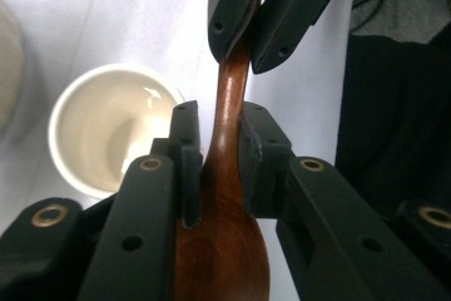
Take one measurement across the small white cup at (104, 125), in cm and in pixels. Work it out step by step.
Real span ~ 6.1 cm
Endpoints: (60, 173), (154, 72)
Span in pixels = sqrt((154 - 60)**2 + (173 - 72)**2) = 138 px
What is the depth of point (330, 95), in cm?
20.1
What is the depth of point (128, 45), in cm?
20.4
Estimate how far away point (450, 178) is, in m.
0.270
